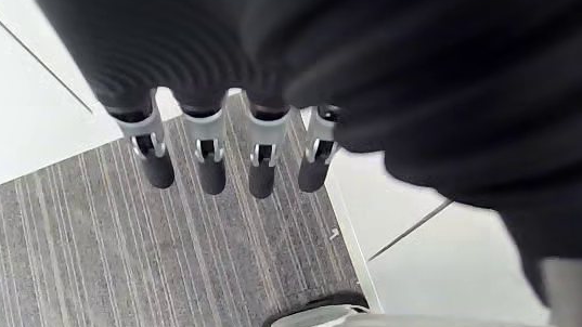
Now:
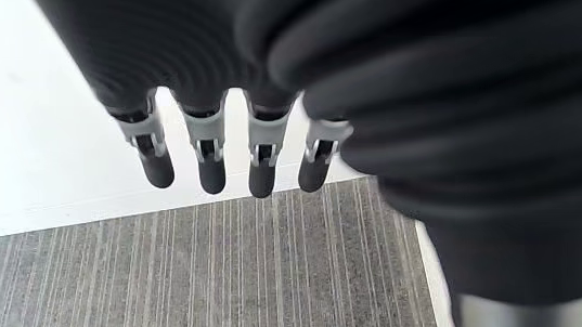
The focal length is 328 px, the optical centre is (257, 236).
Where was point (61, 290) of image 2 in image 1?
out of view
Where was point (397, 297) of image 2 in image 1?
[301, 206]
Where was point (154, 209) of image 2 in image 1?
[33, 169]
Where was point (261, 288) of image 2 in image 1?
[173, 228]
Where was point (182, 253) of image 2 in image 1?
[80, 212]
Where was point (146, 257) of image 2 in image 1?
[41, 226]
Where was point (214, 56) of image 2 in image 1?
on the gripper
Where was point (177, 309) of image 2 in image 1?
[91, 272]
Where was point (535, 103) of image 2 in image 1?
on the gripper
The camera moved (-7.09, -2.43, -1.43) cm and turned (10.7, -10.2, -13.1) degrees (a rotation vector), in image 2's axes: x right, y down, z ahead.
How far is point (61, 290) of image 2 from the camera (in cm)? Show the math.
Match in image 1: out of view, so can't triangulate
Estimated depth ≈ 89.1 cm
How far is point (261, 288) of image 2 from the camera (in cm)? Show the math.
Match in image 1: (173, 228)
Lens distortion: small
Corrected for the turn = (173, 228) rotated by (-10.7, 10.2, 13.1) degrees = (229, 277)
Parallax in x = 229 − 261 = -32 px
Pixels from centre = 229 − 257 = -28 px
Depth = (focal length × move right − pixels from centre × move ahead) ÷ parallax = (328 × (-7.09) − (-28) × (-1.43)) ÷ (-32) = (-2325.52 − 40.04) ÷ (-32) = -2365.56 ÷ (-32) = 73.9 cm
